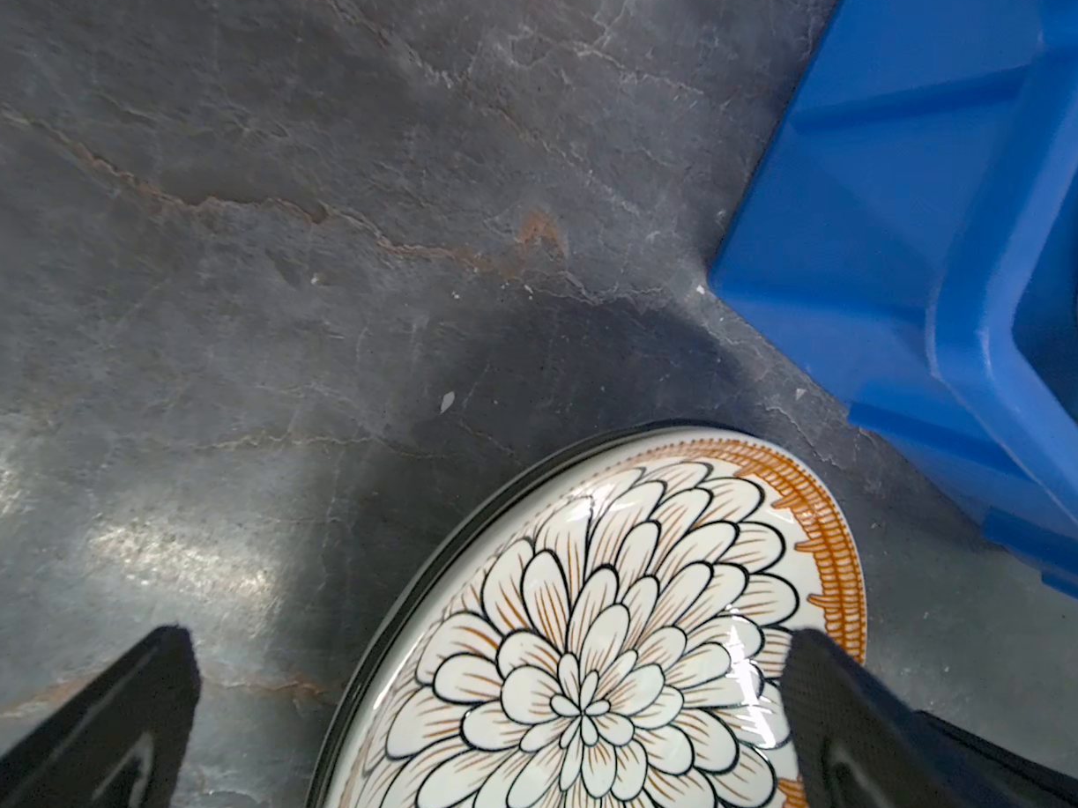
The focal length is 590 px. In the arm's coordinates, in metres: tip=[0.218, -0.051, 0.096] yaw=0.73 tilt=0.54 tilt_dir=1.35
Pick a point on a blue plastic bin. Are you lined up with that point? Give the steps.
Blue plastic bin: at (1063, 72)
Spot straight below the gripper: (340, 467)
Offset right in the picture ≈ 0.149 m
Offset up in the picture ≈ 0.097 m
Picture right, in the arm's axes = (cos(yaw), sin(yaw)) = (cos(0.73), sin(0.73)) = (0.745, 0.667)
Picture up, in the arm's axes = (-sin(yaw), cos(yaw)) = (-0.667, 0.745)
Move = offset right × picture right + offset up × picture up = 0.149 × (0.745, 0.667) + 0.097 × (-0.667, 0.745) = (0.046, 0.172) m
New position = tip + move = (0.218, -0.051) + (0.046, 0.172) = (0.264, 0.121) m
Distance to move = √(0.046² + 0.172²) = 0.178 m
Lined up (within 0.02 m)? 0.178 ≥ 0.02, so no
